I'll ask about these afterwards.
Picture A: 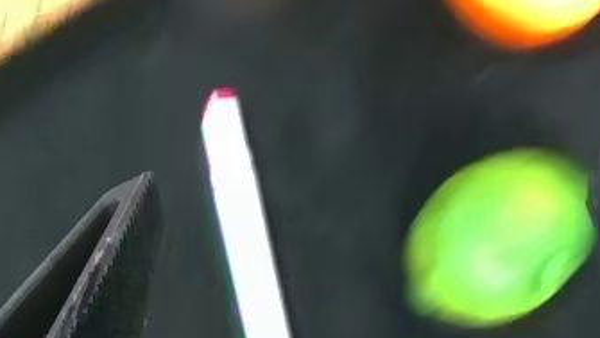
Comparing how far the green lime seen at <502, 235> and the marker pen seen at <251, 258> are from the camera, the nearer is the green lime.
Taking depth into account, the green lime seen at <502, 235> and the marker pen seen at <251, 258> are 115 millimetres apart.
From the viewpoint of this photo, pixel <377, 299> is 270 millimetres away.
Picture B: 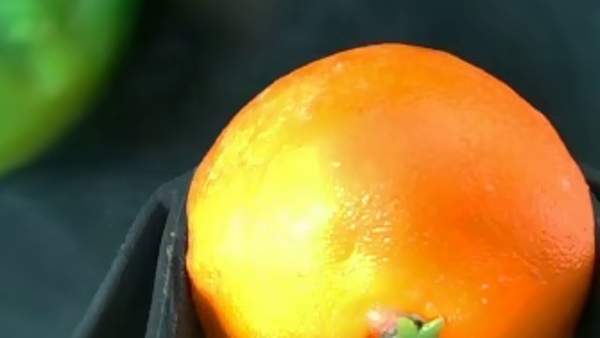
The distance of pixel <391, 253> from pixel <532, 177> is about 25 millimetres.
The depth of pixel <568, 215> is 86 millimetres.
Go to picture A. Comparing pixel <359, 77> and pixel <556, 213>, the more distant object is pixel <359, 77>.
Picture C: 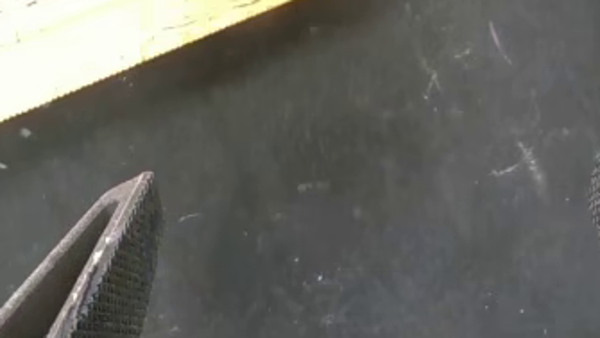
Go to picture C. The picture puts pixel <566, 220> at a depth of 284 millimetres.
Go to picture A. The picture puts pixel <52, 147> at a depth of 282 millimetres.
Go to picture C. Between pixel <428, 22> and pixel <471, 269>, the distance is 129 millimetres.
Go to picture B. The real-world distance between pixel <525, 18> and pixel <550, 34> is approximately 10 millimetres.
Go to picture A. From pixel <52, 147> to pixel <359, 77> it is 149 millimetres.
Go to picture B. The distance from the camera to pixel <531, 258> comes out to 81 millimetres.
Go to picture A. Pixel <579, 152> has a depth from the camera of 264 millimetres.
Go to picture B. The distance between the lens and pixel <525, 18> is 167 millimetres.
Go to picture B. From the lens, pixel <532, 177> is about 83 millimetres away.
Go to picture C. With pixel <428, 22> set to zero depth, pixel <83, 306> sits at -217 millimetres.
